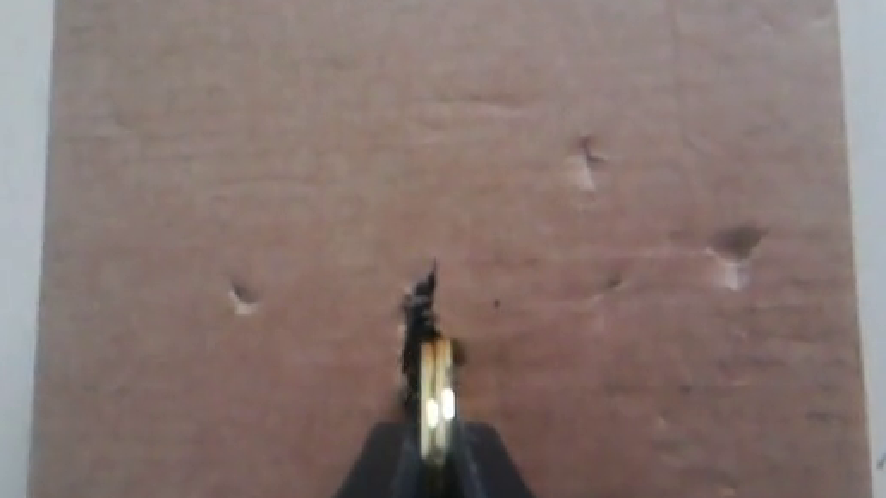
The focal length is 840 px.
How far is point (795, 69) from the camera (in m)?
0.13
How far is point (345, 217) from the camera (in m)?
0.14
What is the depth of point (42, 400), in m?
0.14
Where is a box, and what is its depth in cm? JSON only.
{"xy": [232, 143], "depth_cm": 14.5}
